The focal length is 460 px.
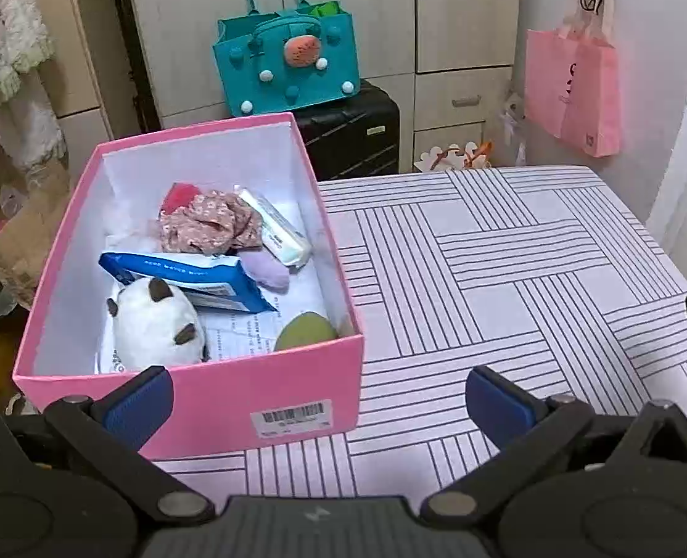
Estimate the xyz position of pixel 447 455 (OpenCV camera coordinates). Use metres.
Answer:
(0.073, 0.123, 0.299)

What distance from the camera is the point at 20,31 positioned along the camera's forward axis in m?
0.73

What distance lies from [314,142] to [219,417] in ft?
2.72

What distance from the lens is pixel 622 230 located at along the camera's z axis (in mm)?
470

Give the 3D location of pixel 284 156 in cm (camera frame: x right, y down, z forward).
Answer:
(-6.0, -12.6, 46.0)

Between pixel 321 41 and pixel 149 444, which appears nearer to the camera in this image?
pixel 149 444

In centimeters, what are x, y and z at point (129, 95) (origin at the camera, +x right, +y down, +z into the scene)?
(-64.2, -55.6, 120.8)

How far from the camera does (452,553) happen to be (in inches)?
2.05

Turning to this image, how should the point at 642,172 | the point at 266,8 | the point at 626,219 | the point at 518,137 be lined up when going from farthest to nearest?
the point at 518,137
the point at 266,8
the point at 642,172
the point at 626,219

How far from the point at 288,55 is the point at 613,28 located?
0.75m

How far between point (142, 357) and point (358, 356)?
159 mm

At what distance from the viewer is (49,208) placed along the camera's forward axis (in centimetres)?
96.8

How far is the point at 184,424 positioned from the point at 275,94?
0.83 metres

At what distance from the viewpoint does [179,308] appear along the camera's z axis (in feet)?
1.04

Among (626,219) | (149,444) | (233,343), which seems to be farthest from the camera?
(626,219)

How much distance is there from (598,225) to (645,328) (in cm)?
15.5

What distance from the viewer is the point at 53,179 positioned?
39.21 inches

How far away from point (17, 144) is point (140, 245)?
0.92m

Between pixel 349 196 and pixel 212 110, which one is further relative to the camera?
pixel 212 110

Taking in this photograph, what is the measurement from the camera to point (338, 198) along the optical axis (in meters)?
0.52

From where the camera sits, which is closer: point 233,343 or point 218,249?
point 218,249

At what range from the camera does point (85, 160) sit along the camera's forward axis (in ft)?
3.84

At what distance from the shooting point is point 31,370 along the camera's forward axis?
0.23 meters
